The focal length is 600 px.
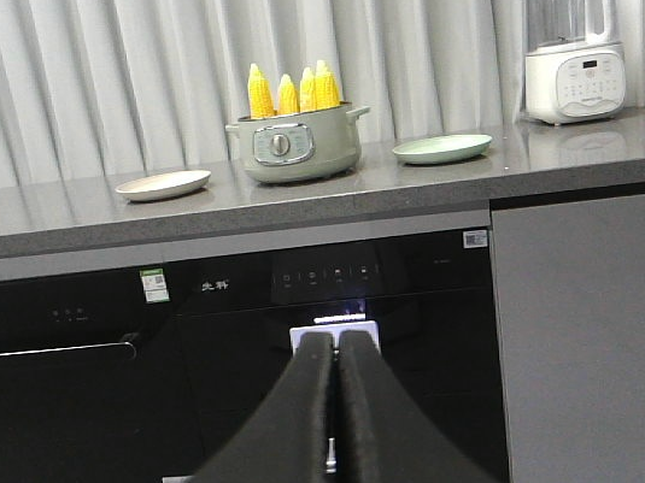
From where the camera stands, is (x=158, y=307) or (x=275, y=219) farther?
(x=158, y=307)

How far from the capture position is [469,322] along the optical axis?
3.543ft

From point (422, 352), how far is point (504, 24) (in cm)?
88.8

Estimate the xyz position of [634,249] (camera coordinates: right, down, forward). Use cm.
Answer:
(52.5, 1.4, 99.9)

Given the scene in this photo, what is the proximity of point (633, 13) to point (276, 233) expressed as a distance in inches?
42.07

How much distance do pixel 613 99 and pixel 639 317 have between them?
54.6 centimetres

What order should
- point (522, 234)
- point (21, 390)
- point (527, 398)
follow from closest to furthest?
point (522, 234) < point (527, 398) < point (21, 390)

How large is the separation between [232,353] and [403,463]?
111.3 cm

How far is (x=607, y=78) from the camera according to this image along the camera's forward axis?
4.303ft

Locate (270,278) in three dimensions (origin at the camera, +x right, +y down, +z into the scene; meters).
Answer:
(-0.095, 0.069, 1.098)

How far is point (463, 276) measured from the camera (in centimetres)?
105.4

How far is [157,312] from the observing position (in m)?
1.146

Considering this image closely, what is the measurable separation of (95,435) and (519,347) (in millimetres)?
855

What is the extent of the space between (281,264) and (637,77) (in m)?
1.058

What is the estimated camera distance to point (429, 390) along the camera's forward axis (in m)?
1.131

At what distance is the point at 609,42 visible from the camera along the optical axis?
131.5 centimetres

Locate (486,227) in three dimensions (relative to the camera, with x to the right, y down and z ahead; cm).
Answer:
(28.3, -2.5, 102.3)

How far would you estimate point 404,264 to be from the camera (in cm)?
106.1

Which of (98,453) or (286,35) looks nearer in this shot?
(98,453)

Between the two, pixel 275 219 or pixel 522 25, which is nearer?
pixel 275 219

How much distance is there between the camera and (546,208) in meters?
0.995

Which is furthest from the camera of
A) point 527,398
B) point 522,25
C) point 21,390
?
point 522,25

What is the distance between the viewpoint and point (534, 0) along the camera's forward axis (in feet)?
4.724
